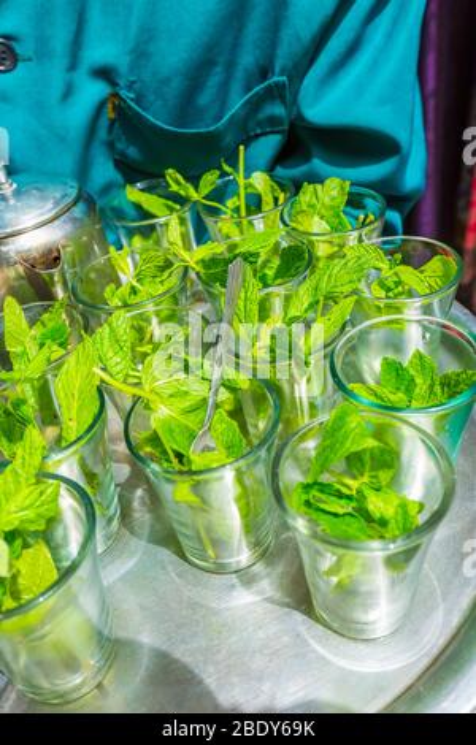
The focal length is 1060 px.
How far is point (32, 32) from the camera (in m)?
0.605
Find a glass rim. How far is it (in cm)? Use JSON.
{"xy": [381, 542], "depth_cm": 38.4}
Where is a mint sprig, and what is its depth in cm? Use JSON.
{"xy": [354, 484], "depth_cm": 42.6}
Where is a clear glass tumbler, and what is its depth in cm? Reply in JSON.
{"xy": [367, 565], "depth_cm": 39.8}
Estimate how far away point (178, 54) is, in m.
0.620
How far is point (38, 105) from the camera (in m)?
0.631
